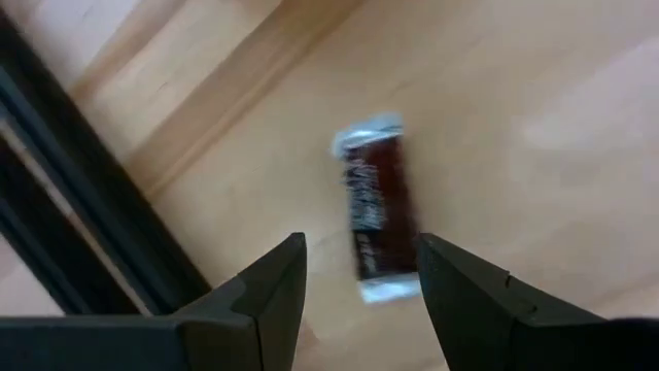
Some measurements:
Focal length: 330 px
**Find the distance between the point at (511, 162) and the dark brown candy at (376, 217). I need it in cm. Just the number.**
5.4

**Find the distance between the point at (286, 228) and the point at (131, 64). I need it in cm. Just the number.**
10.2

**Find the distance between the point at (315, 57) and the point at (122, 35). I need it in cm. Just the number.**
9.0

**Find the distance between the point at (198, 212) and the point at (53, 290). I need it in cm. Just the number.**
8.3

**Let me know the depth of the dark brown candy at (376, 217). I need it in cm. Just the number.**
12.8

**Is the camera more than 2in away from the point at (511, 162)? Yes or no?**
Yes.

